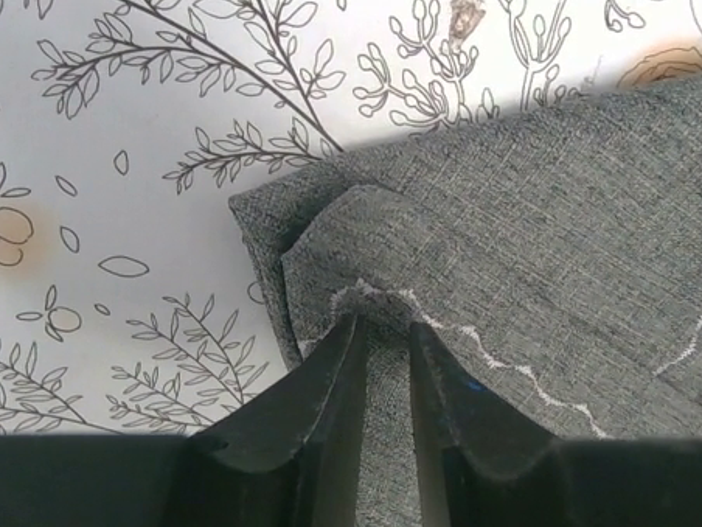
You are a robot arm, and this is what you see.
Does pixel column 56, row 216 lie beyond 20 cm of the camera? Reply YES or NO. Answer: NO
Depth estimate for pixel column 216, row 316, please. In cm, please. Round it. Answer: 15 cm
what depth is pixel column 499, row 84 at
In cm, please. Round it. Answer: 15 cm
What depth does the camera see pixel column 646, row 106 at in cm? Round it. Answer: 14 cm
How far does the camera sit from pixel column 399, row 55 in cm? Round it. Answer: 14 cm
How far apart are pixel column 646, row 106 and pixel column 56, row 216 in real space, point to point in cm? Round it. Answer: 14 cm
